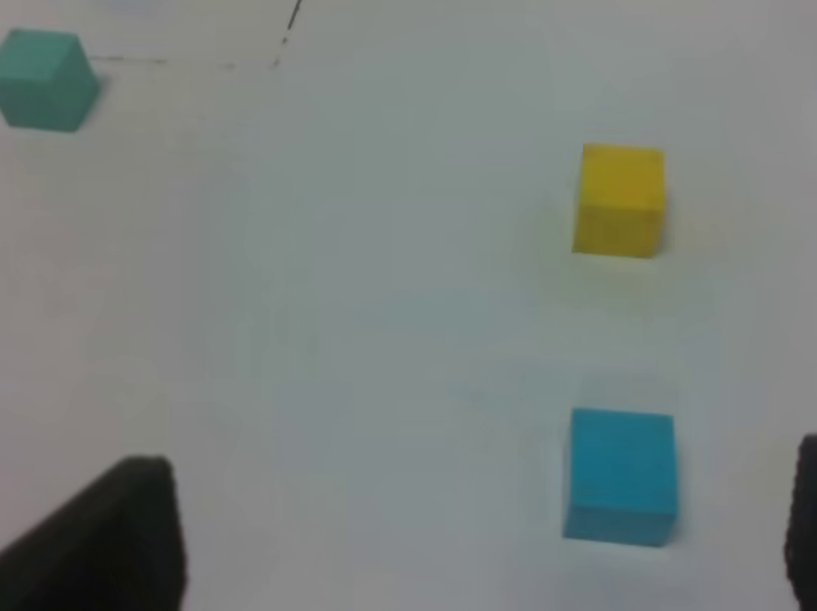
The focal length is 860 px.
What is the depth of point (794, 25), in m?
0.551
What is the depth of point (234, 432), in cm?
37.2
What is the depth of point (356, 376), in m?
0.389
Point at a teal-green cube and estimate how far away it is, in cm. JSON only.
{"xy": [40, 76], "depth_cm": 46.6}
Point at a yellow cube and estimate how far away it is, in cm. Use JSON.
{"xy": [619, 200], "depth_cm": 40.8}
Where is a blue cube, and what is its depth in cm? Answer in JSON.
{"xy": [619, 474], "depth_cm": 32.4}
